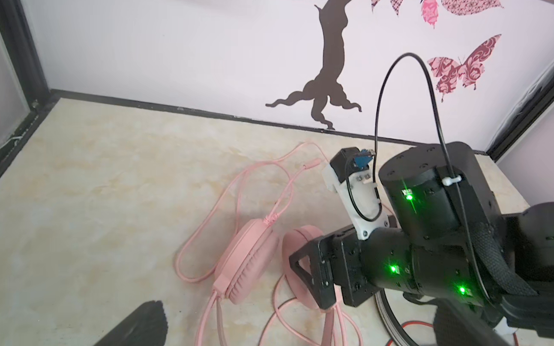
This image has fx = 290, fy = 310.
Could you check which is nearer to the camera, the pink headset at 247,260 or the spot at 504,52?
pink headset at 247,260
